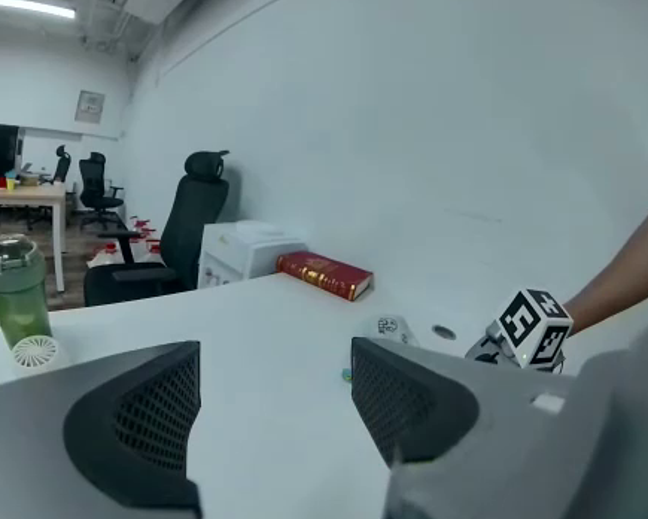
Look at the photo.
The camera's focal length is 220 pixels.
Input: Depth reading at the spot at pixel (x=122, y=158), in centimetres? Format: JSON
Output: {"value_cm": 271.3}
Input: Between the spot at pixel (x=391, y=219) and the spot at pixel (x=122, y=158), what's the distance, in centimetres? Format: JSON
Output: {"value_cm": 445.9}
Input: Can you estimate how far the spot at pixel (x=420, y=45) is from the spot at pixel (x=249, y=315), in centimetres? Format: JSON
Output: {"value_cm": 98.3}
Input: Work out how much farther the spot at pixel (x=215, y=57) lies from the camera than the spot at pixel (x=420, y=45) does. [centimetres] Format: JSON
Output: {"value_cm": 57.2}
